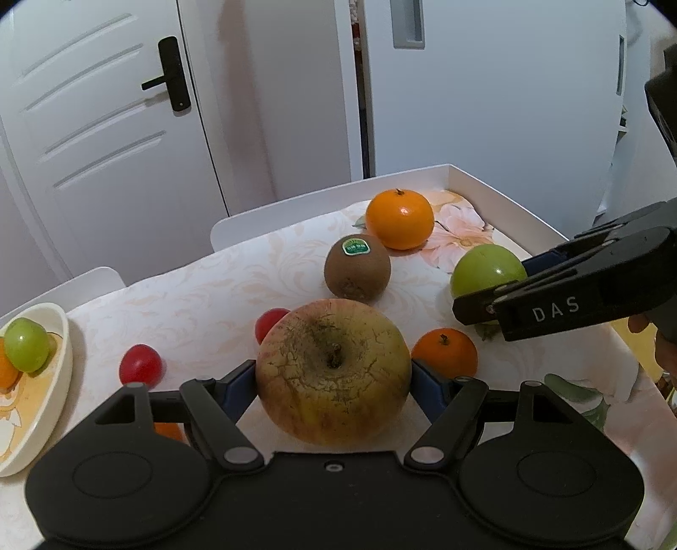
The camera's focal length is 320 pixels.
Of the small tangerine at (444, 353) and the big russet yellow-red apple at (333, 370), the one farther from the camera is the small tangerine.
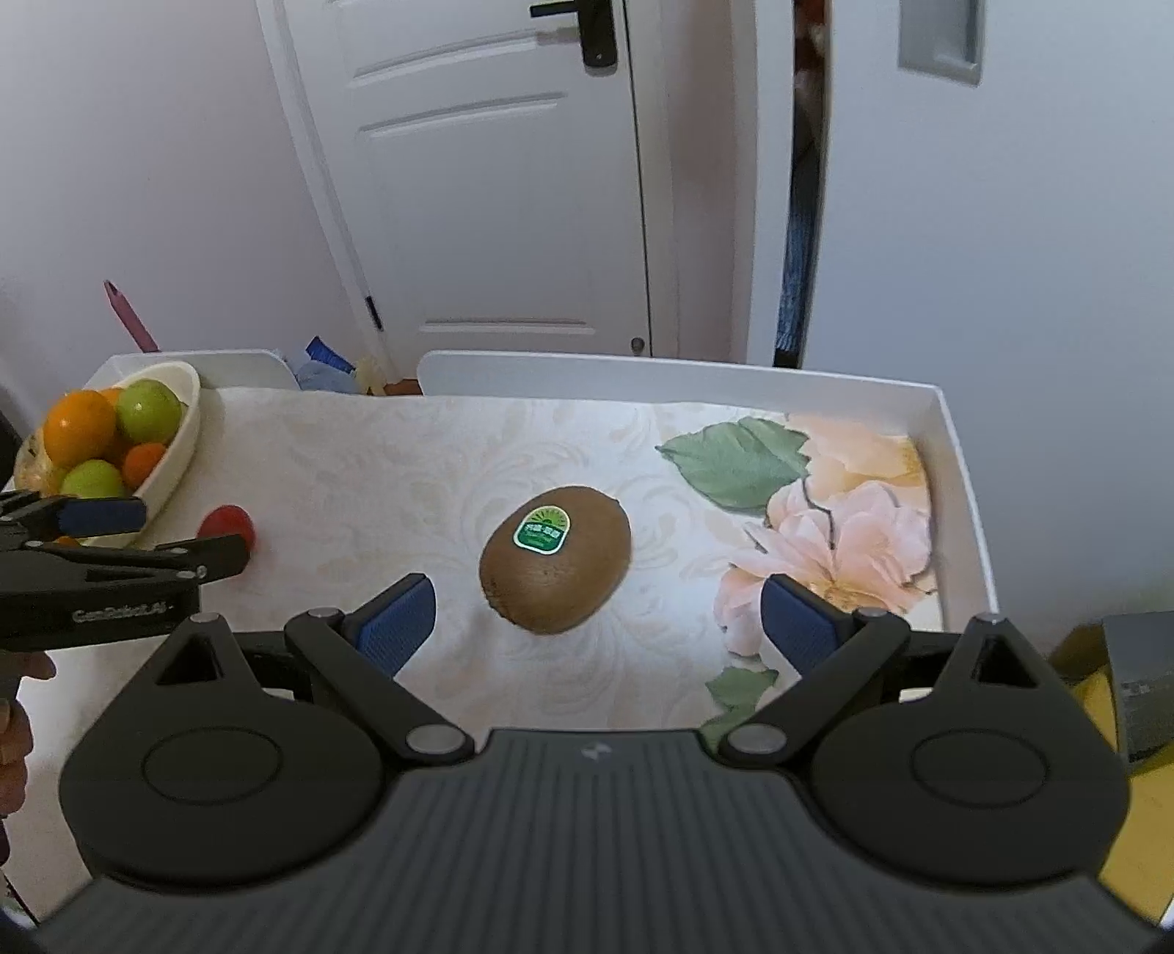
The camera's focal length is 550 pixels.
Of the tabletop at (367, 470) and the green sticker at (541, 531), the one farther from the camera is the tabletop.
